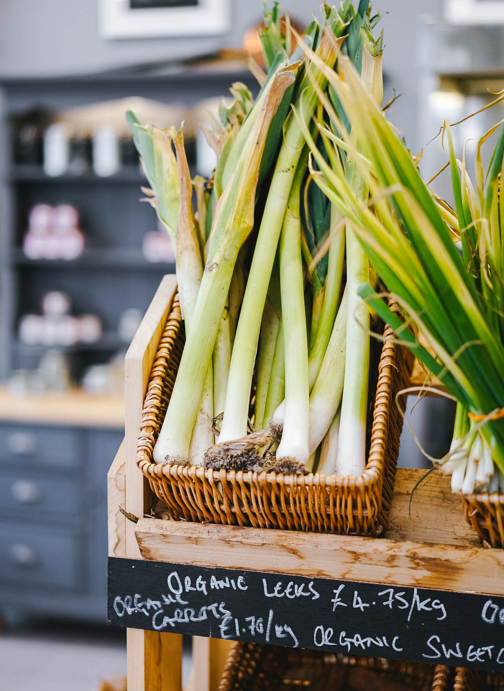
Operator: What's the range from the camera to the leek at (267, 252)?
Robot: 102.5 centimetres.
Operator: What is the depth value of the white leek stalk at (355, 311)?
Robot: 98.6 centimetres.
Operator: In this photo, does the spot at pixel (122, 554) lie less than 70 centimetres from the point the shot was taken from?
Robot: No.
